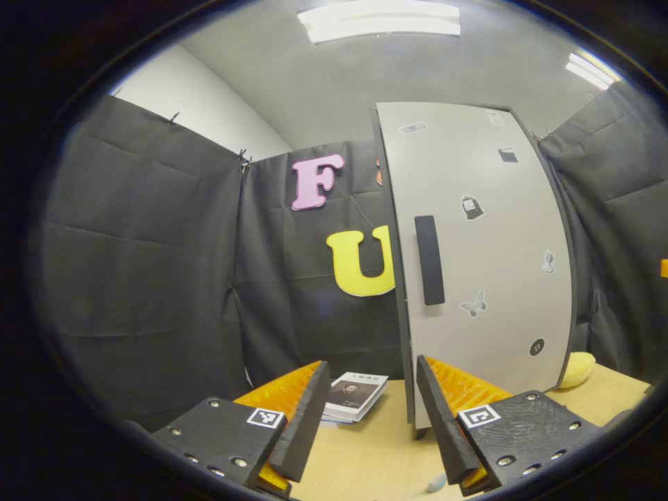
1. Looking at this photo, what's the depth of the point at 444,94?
171.4 centimeters
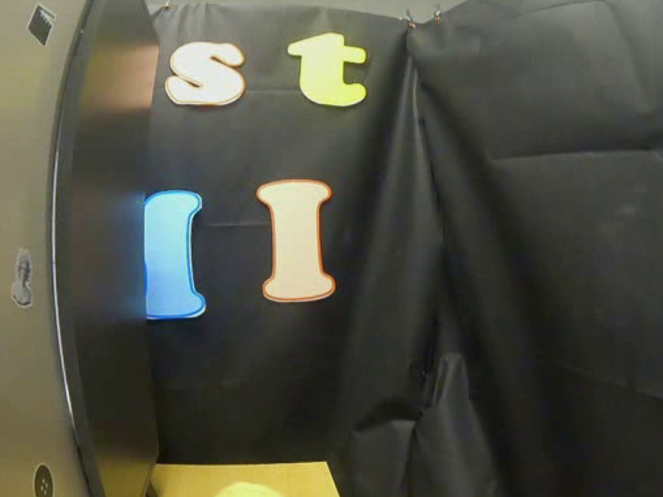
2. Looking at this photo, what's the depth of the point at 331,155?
98.2 centimeters
